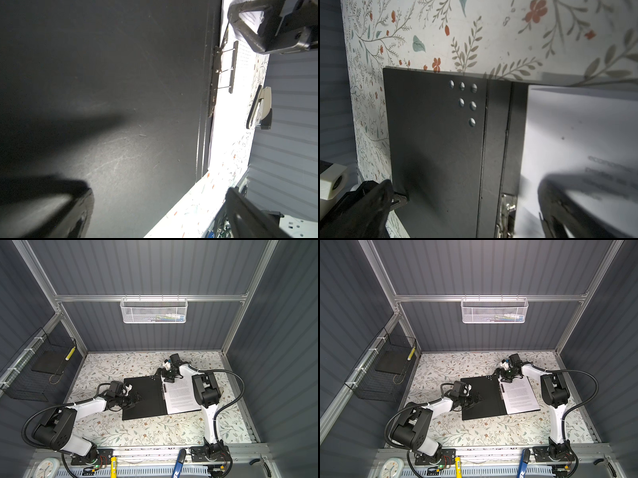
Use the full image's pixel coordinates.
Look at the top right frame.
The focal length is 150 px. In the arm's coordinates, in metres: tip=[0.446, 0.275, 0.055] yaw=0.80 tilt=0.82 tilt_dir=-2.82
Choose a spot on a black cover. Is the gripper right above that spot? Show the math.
Black cover: at (436, 136)
Spot straight below the gripper: (498, 163)
Offset right in the image ≈ -0.082 m
Offset up in the image ≈ 0.005 m
Image right, in the arm's axes = (cos(yaw), sin(yaw)) = (cos(0.80), sin(0.80)) = (0.697, 0.717)
Image up, in the arm's axes = (-sin(yaw), cos(yaw)) = (-0.717, 0.697)
Move = offset right × image right + offset up × image up = -0.082 × (0.697, 0.717) + 0.005 × (-0.717, 0.697) = (-0.061, -0.055) m
New position = tip + move = (0.446, 0.275) + (-0.061, -0.055) = (0.385, 0.220) m
Length of the move = √((-0.061)² + (-0.055)²) = 0.082 m
Lined up (within 0.02 m)? 0.082 ≥ 0.02, so no
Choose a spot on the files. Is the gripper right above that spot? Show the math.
Files: at (591, 124)
Spot straight below the gripper: (498, 163)
Offset right in the image ≈ 0.058 m
Offset up in the image ≈ 0.042 m
Image right, in the arm's axes = (cos(yaw), sin(yaw)) = (cos(0.80), sin(0.80)) = (0.697, 0.717)
Image up, in the arm's axes = (-sin(yaw), cos(yaw)) = (-0.717, 0.697)
Move = offset right × image right + offset up × image up = 0.058 × (0.697, 0.717) + 0.042 × (-0.717, 0.697) = (0.010, 0.071) m
New position = tip + move = (0.446, 0.275) + (0.010, 0.071) = (0.456, 0.346) m
Length of the move = √(0.010² + 0.071²) = 0.072 m
Lined up (within 0.02 m)? 0.072 ≥ 0.02, so no
